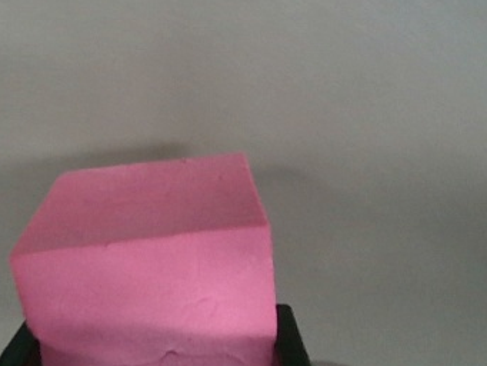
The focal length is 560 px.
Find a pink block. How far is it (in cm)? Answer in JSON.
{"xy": [143, 259], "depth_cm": 12.9}
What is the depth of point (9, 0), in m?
0.200
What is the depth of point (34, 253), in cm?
12.7
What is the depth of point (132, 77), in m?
0.209
